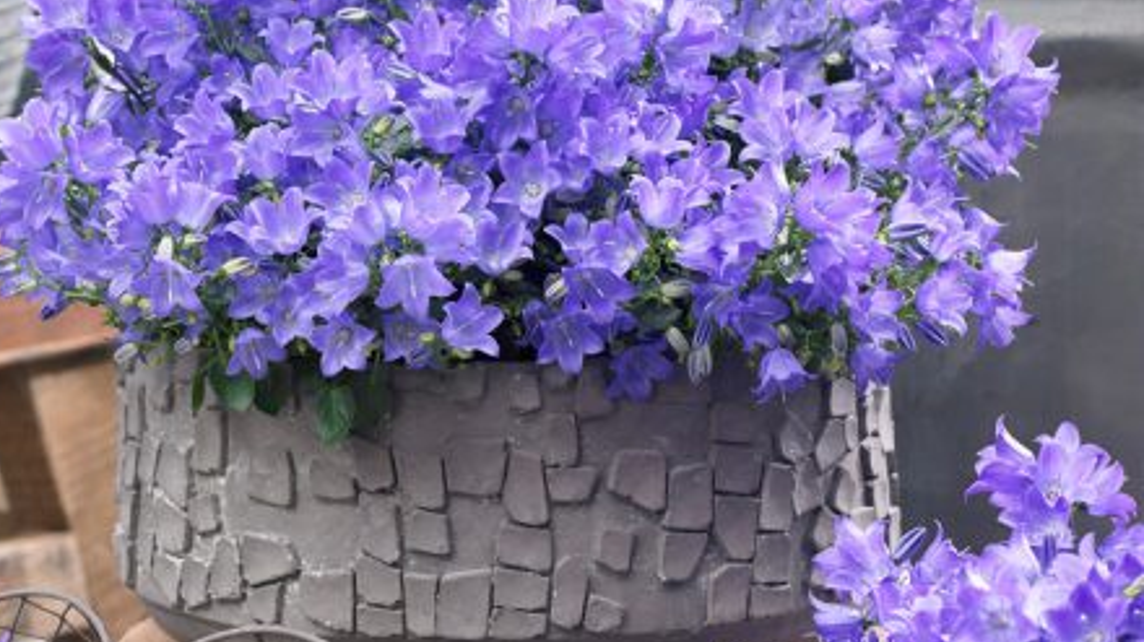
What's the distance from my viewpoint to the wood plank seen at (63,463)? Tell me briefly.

Depth: 215 cm.

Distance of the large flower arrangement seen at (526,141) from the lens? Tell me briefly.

About 148 cm from the camera.

